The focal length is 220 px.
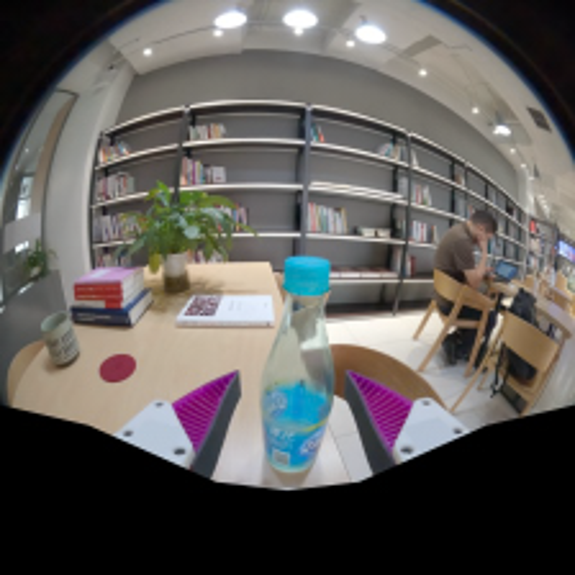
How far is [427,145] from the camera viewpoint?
5.961 feet

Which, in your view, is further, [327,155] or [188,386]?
[327,155]

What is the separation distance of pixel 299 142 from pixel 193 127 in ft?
3.48

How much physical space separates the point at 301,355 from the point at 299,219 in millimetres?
2038

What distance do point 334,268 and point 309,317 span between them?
2157 mm

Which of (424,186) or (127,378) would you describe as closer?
(127,378)

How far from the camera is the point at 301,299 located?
0.476 feet

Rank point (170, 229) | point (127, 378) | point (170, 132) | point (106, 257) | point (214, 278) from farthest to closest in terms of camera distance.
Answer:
point (106, 257), point (170, 132), point (214, 278), point (170, 229), point (127, 378)

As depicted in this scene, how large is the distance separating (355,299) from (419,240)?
3.374 ft

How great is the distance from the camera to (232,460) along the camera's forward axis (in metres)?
0.20

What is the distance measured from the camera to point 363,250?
2.35 meters

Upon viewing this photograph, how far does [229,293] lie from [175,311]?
19.9cm

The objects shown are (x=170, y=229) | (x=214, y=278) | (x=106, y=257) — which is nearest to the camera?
(x=170, y=229)

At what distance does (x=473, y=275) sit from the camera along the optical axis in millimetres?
1038

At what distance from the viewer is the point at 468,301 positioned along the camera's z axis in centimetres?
110.0

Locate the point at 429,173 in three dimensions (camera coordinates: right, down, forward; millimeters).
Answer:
(1535, -1231, 1827)

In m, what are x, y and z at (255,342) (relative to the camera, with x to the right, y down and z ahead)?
(-0.069, 0.116, 0.456)

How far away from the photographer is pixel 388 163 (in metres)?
1.85

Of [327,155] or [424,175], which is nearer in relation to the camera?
[327,155]

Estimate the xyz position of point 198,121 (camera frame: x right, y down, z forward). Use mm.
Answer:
(-889, -1638, 1630)

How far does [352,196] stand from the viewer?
2087 mm

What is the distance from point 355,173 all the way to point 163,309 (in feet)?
7.13

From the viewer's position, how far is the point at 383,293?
2.52 meters
